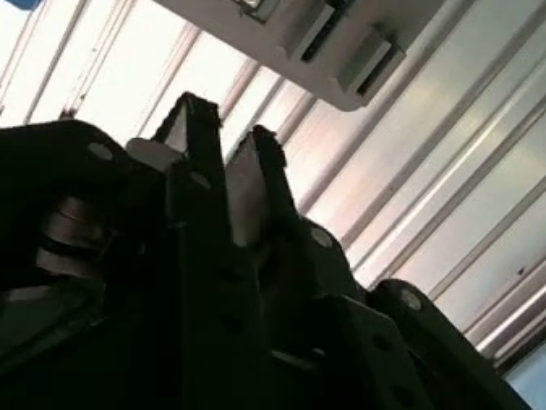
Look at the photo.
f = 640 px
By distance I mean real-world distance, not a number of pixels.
What is the Euclidean distance between the point at x=472, y=307 and the point at x=83, y=114? Tell me briefly.
Answer: 30.3cm
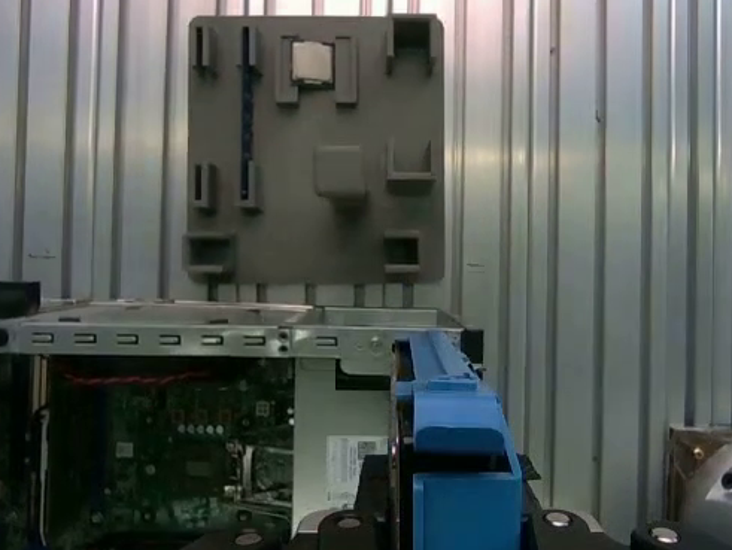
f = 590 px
What is the Euclidean distance between the point at x=558, y=288 and the point at x=124, y=517? Tell me briefly.
Answer: 39.1cm
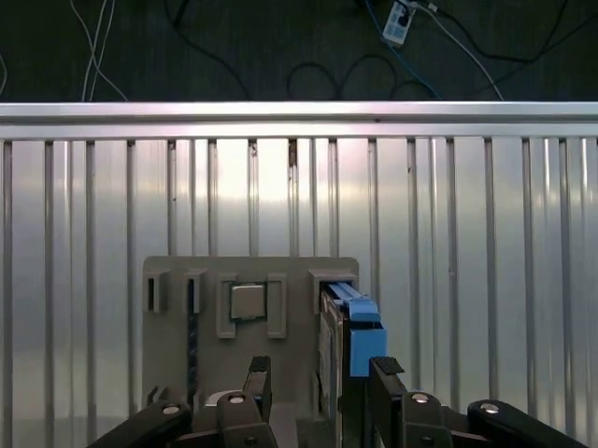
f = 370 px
What is the Euclidean distance between the point at x=471, y=130 and the point at x=213, y=137? Tell me briefly.
Answer: 26.1cm
